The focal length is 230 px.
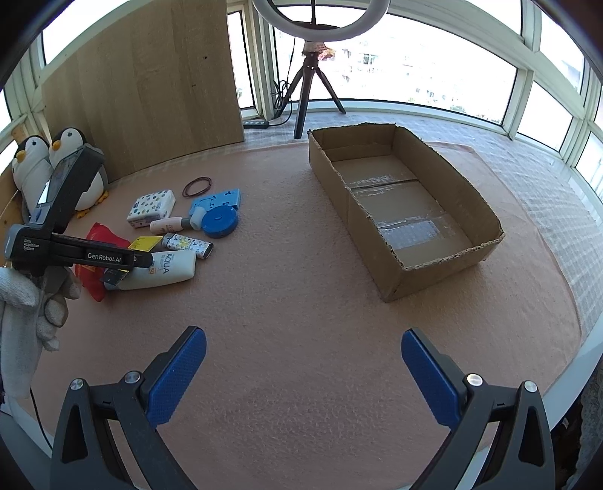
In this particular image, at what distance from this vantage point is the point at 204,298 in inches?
9.33

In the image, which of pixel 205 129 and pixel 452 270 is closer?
pixel 452 270

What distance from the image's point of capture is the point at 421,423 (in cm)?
15.2

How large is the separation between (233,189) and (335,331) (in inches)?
10.19

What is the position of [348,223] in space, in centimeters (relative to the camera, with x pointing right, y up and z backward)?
(5.2, 4.4, -26.3)

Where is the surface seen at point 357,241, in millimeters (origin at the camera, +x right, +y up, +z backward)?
(59, 22, -248)

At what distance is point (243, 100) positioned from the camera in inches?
19.30

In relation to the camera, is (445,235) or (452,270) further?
(445,235)

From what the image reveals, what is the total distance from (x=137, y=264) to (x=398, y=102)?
2.394ft

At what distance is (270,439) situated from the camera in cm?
15.5

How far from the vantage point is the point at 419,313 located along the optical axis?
214 millimetres

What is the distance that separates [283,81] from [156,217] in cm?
39.4

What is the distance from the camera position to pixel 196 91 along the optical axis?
336mm

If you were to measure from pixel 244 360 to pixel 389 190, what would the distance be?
28.8 cm

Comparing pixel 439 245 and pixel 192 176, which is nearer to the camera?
pixel 439 245

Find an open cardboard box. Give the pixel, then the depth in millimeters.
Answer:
[400, 204], 296 millimeters

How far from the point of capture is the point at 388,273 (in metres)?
0.20

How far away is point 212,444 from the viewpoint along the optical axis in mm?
150
